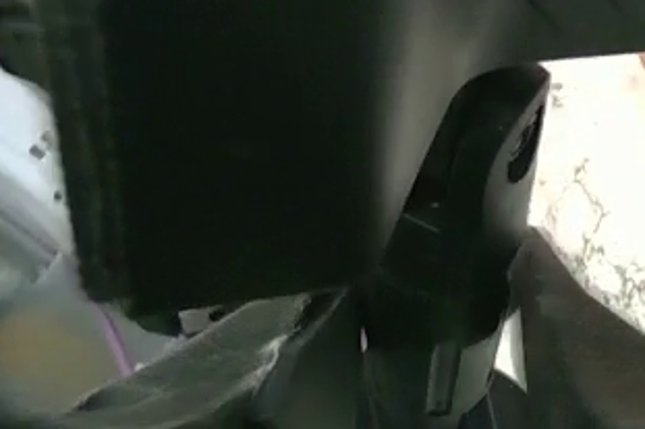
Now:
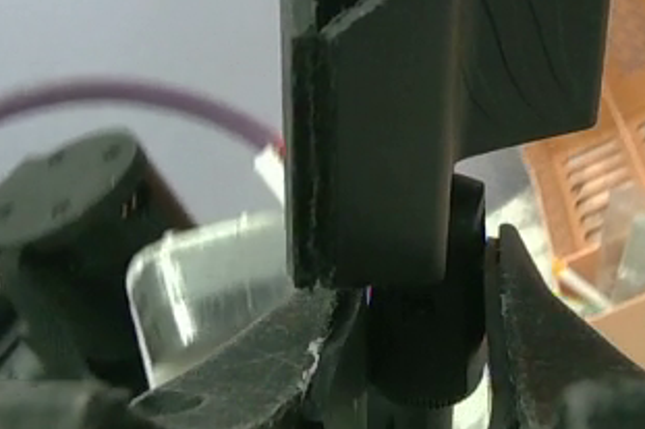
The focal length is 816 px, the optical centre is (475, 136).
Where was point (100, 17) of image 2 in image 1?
out of view
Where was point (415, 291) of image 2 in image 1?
on the gripper
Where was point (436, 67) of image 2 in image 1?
moved
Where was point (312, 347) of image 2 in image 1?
on the gripper
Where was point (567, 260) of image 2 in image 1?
out of view
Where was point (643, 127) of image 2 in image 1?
out of view
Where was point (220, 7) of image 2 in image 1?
out of view
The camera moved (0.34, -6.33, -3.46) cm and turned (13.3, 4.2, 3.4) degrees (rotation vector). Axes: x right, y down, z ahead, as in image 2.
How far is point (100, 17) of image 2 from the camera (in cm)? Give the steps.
Match in image 1: out of view, so can't triangulate
Estimated depth ≈ 67.8 cm
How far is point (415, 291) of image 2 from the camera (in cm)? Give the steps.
Match in image 1: it moves with the camera, so can't triangulate
Estimated depth ≈ 11.9 cm
